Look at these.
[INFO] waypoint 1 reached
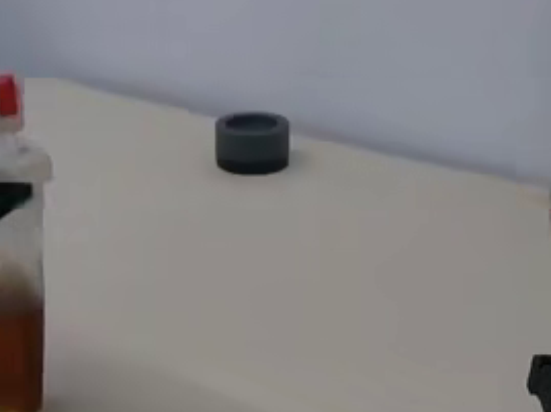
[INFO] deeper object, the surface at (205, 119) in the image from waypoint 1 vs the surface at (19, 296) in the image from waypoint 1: the surface at (205, 119) in the image from waypoint 1
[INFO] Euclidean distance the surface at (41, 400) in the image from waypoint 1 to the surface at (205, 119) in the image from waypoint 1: 46.6cm
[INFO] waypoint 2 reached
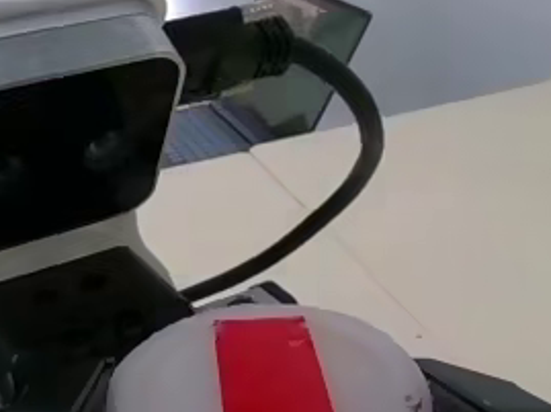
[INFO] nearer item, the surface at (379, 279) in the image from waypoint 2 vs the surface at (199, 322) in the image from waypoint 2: the surface at (199, 322) in the image from waypoint 2
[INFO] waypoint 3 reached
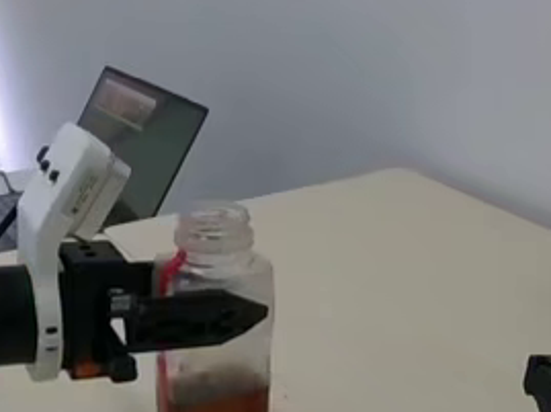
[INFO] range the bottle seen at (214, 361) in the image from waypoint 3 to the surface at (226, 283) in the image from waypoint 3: 4.0cm
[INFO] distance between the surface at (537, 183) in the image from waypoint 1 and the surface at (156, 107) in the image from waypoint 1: 36.6cm
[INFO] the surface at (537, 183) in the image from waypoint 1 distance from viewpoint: 66.8cm
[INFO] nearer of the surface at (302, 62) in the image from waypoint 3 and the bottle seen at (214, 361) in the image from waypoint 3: the bottle seen at (214, 361) in the image from waypoint 3
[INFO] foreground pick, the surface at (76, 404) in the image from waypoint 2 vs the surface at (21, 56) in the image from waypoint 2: the surface at (76, 404) in the image from waypoint 2
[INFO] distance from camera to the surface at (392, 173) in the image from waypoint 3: 90.4cm
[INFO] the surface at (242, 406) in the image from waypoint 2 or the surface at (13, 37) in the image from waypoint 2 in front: the surface at (242, 406) in the image from waypoint 2
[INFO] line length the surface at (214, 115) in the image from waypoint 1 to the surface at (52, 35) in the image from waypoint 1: 20.3cm
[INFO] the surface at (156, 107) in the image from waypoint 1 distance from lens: 81.8cm
